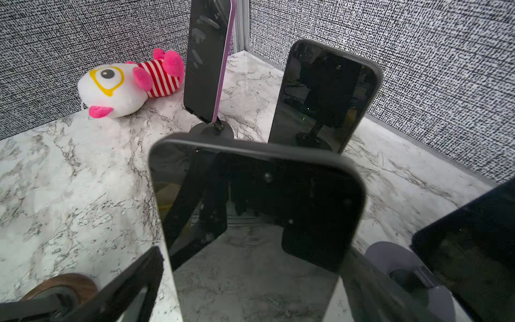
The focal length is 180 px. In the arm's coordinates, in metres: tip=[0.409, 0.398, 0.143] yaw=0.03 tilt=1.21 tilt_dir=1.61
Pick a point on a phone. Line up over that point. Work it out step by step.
Phone: pixel (331, 81)
Where the gripper would land: (250, 294)
Offset right in the image ≈ 0.062 m
Offset up in the image ≈ 0.098 m
Image right, in the arm's axes = (cos(yaw), sin(yaw)) = (cos(0.03), sin(0.03)) = (1.000, 0.030)
Image up, in the arm's axes = (-sin(yaw), cos(yaw)) = (-0.030, 1.000)
Move = offset right × image right + offset up × image up = 0.062 × (1.000, 0.030) + 0.098 × (-0.030, 1.000) = (0.059, 0.100) m
Target = tip + move = (0.409, 0.398) + (0.059, 0.100) = (0.468, 0.498) m
Distance to move = √(0.059² + 0.100²) = 0.116 m
Lined up before moving (within 0.02 m)? 0.116 ≥ 0.02, so no
